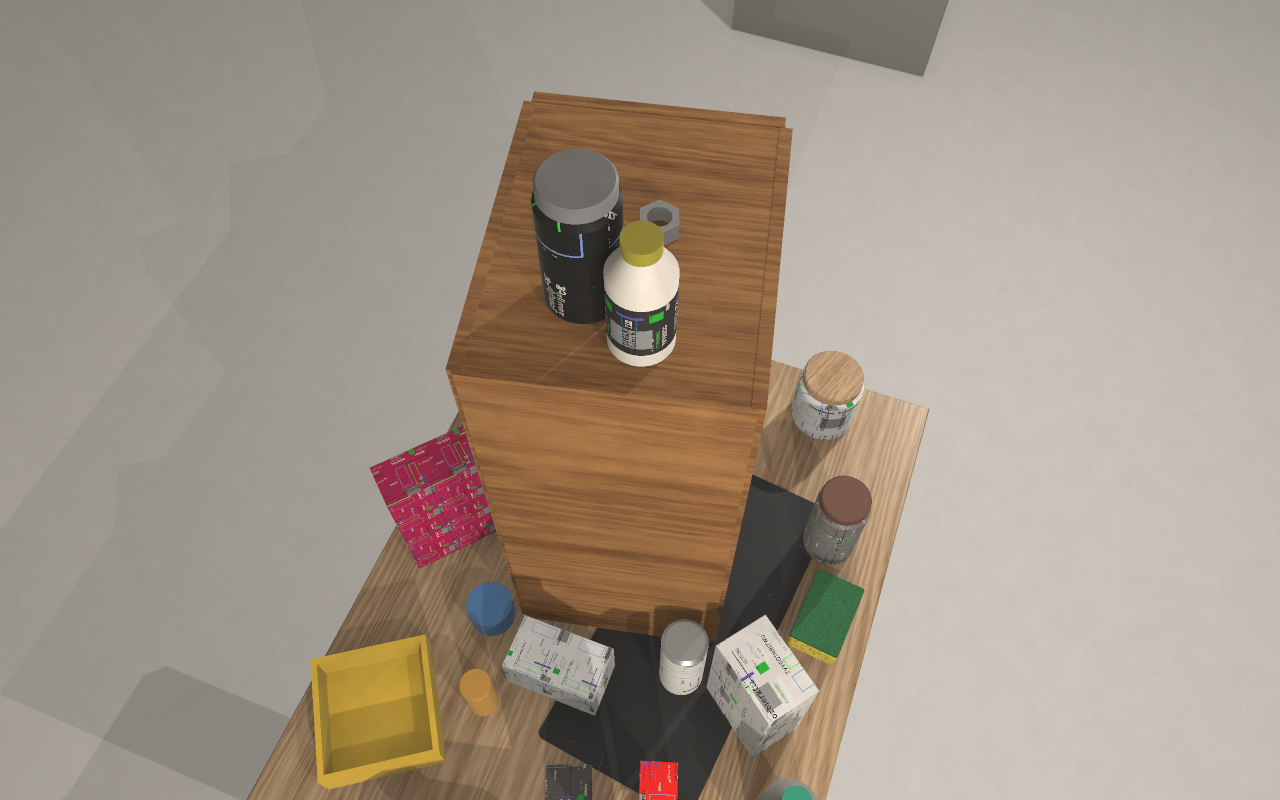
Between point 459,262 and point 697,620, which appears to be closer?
point 697,620

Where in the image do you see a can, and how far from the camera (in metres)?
(683,656), 1.090 metres

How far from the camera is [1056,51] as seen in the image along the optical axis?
9.731ft

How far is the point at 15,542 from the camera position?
85.05 inches

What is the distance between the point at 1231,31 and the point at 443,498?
3.011m

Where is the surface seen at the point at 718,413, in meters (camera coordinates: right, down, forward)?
(0.059, 0.010, 0.746)

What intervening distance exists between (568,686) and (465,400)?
48.2 centimetres

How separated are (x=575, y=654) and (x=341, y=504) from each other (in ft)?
3.970

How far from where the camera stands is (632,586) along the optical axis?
109.7cm

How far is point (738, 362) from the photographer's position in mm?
759

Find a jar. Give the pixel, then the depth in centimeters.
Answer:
(837, 519), 117.0 centimeters

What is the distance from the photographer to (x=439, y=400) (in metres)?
2.345

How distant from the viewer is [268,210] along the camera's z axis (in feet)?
8.678

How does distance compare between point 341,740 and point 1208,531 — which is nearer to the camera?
point 341,740

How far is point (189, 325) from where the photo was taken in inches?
96.62

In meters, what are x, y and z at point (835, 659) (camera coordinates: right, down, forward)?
(0.237, 0.314, 1.199)

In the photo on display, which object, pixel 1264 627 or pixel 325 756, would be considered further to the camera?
pixel 1264 627

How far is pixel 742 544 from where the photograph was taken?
1300 mm

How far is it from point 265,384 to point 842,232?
1.505m
